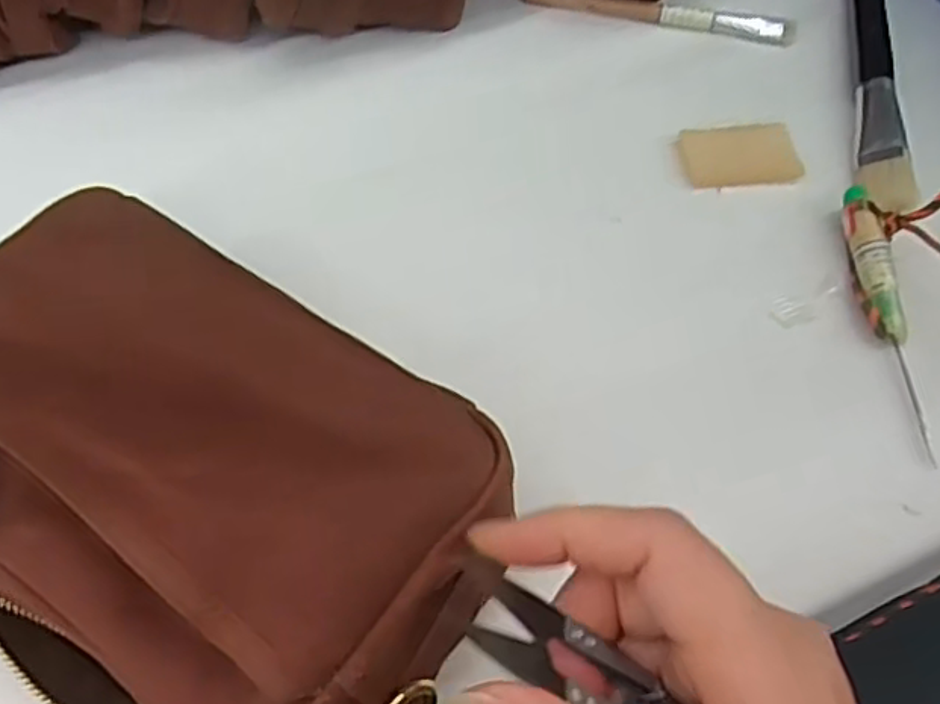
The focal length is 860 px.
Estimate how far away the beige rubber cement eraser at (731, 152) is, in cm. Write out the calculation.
Opposite edges: (677, 159), (796, 151)
Physical size ≈ 5.1 cm
Apparent size = √((796 − 677)² + (159 − 151)²) = 119 px
Distance = focal length × physical size ÷ apparent size = 860 × 5.1 ÷ 119 = 36.9 cm
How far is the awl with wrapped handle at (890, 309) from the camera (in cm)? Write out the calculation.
Opposite edges: (875, 206), (930, 464)
Physical size ≈ 9.8 cm
Apparent size = √((930 − 875)² + (464 − 206)²) = 264 px
Distance = focal length × physical size ÷ apparent size = 860 × 9.8 ÷ 264 = 31.9 cm
